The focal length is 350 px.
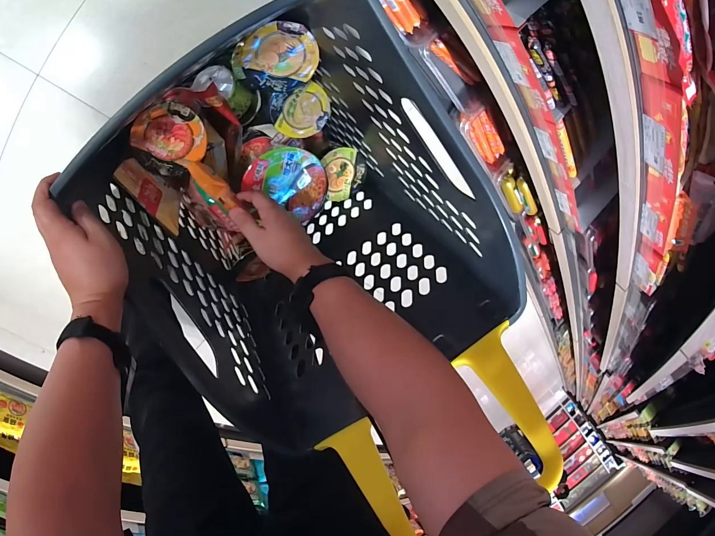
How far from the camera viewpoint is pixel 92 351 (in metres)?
0.20

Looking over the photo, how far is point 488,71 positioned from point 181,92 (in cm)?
48.3

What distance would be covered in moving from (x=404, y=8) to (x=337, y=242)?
464 millimetres

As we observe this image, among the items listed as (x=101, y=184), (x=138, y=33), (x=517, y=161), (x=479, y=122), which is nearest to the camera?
(x=101, y=184)

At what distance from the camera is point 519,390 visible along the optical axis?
37.7 cm

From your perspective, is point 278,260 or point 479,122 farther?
point 479,122

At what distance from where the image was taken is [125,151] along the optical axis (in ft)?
1.17

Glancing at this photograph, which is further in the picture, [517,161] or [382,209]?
[517,161]

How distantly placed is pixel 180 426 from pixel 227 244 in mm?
316

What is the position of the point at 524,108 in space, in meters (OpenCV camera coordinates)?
(0.311, -0.273, 0.524)

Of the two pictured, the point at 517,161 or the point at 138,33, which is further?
the point at 517,161

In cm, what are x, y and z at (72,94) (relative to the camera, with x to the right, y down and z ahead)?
(-56.4, -36.4, 46.7)

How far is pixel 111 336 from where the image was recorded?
24.1 centimetres

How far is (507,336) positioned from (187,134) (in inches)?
91.13

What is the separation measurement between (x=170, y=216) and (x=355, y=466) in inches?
16.48

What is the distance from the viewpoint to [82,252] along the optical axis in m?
0.23

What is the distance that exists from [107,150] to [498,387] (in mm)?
538

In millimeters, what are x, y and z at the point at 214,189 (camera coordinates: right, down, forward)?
(-184, -104, 421)

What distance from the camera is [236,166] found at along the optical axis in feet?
1.76

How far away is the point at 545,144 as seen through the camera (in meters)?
0.58

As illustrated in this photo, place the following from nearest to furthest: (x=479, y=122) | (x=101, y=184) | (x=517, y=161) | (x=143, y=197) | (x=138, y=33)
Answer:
(x=101, y=184) → (x=143, y=197) → (x=138, y=33) → (x=479, y=122) → (x=517, y=161)

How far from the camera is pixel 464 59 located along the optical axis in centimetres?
63.3

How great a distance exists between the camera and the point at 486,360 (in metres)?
0.41
